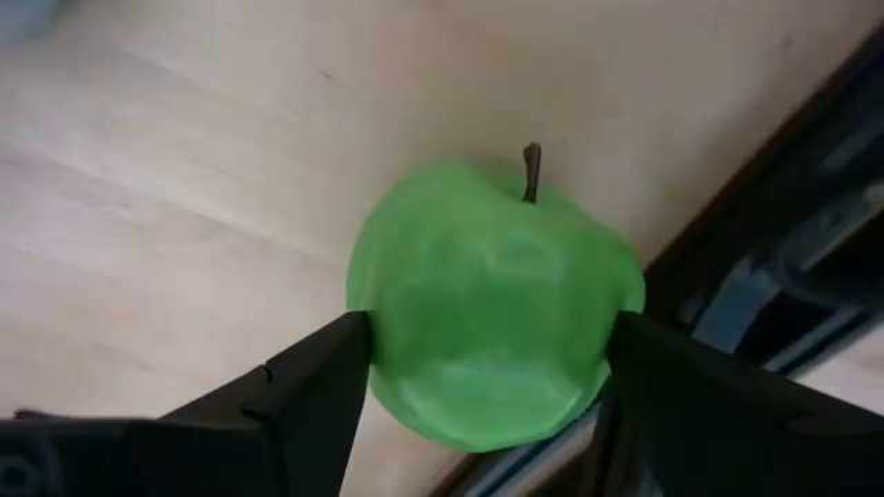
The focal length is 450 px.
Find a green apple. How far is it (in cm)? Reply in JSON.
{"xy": [492, 325], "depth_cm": 8.7}
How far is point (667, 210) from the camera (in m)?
0.136
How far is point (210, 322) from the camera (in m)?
0.170
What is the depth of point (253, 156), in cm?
13.0
